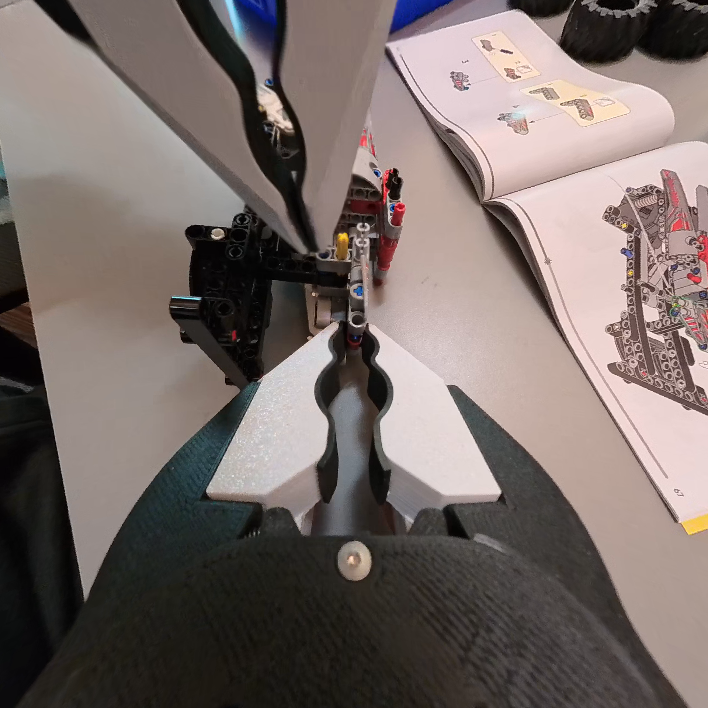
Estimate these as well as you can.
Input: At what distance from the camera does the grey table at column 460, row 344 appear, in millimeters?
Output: Depth: 162 millimeters.
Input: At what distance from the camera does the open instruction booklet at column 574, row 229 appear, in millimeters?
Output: Depth: 164 millimeters.
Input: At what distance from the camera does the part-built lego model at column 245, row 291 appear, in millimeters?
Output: Depth: 116 millimeters.
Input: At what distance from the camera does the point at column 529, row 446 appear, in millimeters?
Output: Depth: 141 millimeters.
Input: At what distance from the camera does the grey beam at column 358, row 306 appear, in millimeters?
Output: Depth: 120 millimeters.
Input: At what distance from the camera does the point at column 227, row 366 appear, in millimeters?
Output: Depth: 117 millimeters.
